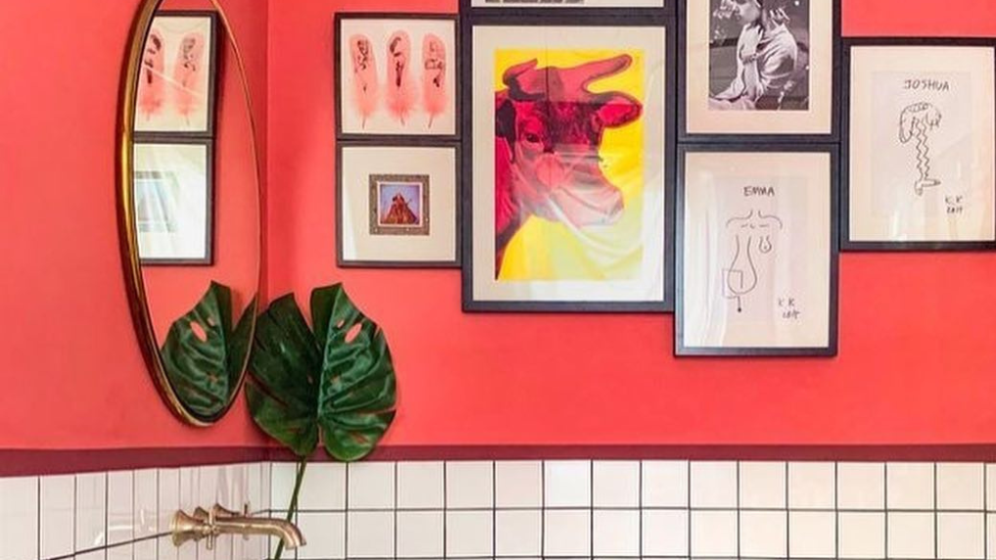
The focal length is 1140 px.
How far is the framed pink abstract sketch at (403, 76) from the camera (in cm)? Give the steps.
Edges: (396, 14), (396, 137)
Actual size: about 27.1 cm
Size in the image = 137 - 14 = 123 px
Distance = focal length * actual size / size in the image = 1140 * 27.1 / 123 = 251.2 cm
